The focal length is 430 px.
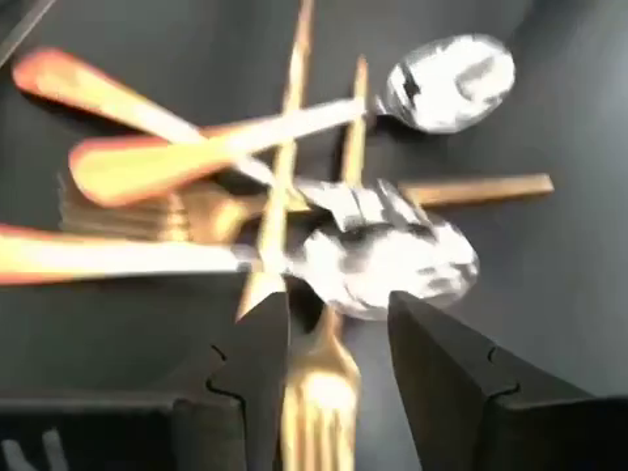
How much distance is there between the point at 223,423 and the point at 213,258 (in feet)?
0.360

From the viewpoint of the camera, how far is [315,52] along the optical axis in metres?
0.219

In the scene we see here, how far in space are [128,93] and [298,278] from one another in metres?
0.105

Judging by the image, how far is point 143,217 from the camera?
0.513ft

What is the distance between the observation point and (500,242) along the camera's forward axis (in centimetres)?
20.4

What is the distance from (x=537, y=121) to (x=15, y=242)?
25.8 cm

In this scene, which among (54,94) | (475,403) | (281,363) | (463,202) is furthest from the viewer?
(463,202)

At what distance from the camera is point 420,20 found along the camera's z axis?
249 mm

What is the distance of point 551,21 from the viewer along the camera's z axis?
11.01 inches

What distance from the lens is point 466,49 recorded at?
0.218 meters

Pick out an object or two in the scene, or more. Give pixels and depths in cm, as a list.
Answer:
- gold fork (313,385): 14.9 cm

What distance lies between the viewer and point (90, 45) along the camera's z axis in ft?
0.613

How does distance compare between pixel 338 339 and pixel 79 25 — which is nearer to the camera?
pixel 338 339

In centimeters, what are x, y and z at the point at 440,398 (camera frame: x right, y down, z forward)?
(2.2, 2.9, 7.6)

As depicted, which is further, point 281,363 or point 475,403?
point 281,363

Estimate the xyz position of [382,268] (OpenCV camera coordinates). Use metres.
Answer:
(0.026, 0.013, 0.163)

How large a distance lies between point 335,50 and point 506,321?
6.18 inches

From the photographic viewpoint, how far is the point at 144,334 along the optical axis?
148mm
